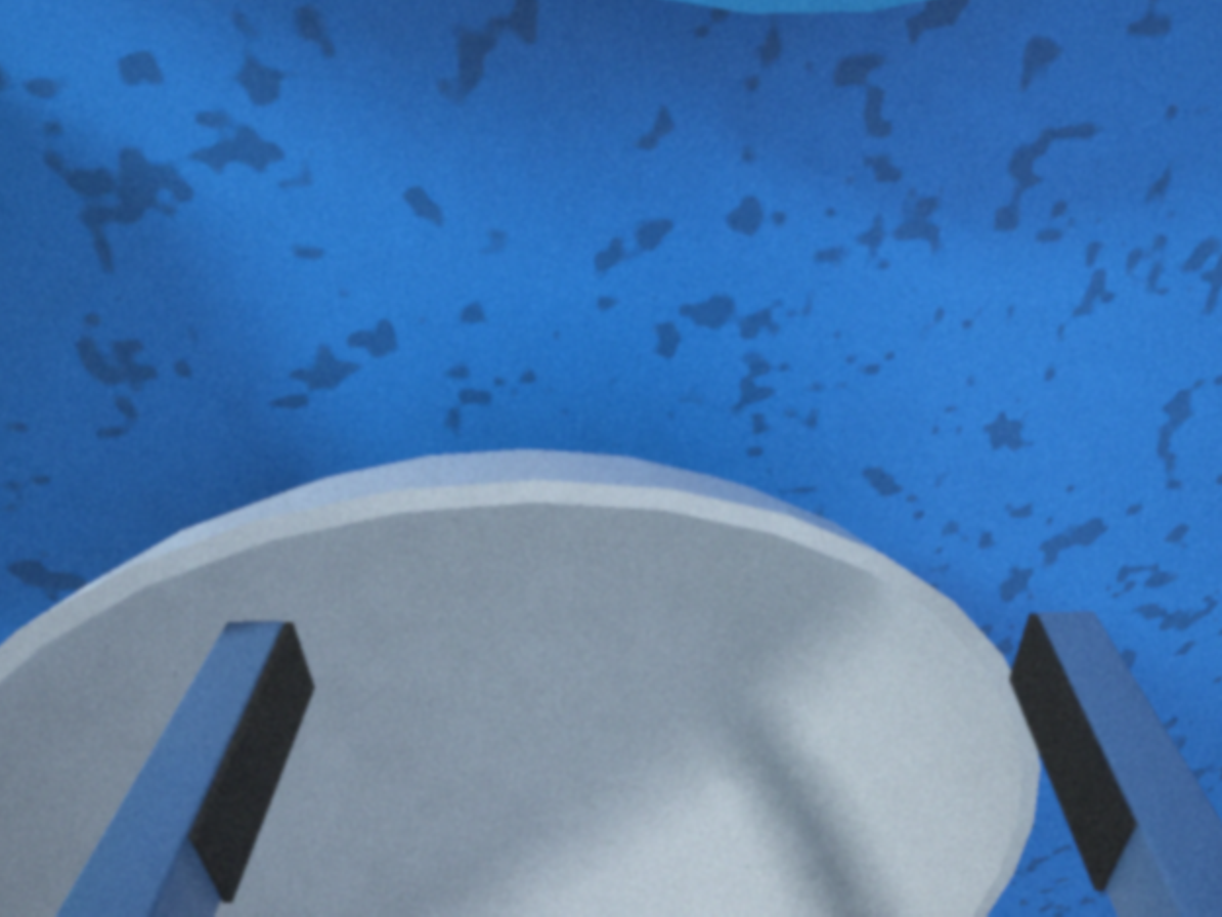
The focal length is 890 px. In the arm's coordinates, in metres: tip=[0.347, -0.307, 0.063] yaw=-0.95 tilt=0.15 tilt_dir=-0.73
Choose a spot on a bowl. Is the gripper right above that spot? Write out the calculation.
Bowl: at (528, 706)
Where the gripper would land: (630, 491)
Gap right in the picture ≈ -0.020 m
Gap up in the picture ≈ -0.063 m
Picture right, in the arm's axes = (cos(yaw), sin(yaw)) = (cos(-0.95), sin(-0.95)) = (0.582, -0.813)
Picture up, in the arm's axes = (-sin(yaw), cos(yaw)) = (0.813, 0.582)
Move = gap right × picture right + gap up × picture up = -0.020 × (0.582, -0.813) + (-0.063) × (0.813, 0.582) = (-0.063, -0.020) m
Target = tip + move = (0.347, -0.307) + (-0.063, -0.020) = (0.284, -0.327) m
Distance to move = √((-0.063)² + (-0.020)²) = 0.066 m
Lined up (within 0.02 m)? 0.066 ≥ 0.02, so no
